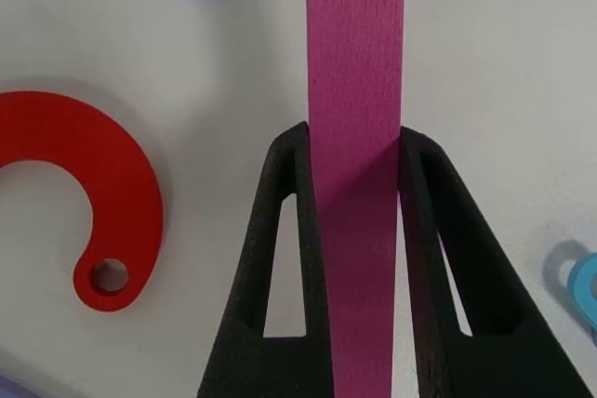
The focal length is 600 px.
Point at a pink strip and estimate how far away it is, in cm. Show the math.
Position in the image: (354, 46)
Opposite edges: (310, 142), (398, 144)
Span in pixels = √((398 - 310)² + (144 - 142)²) = 88 px
Physical span ≈ 1.7 cm
Distance = focal length · physical span / span in pixels = 600 · 1.7 / 88 = 11.6 cm
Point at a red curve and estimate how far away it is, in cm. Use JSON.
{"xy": [94, 159], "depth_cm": 16.0}
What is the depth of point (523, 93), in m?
0.197
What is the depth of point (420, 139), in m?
0.120
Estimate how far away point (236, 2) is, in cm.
18.0
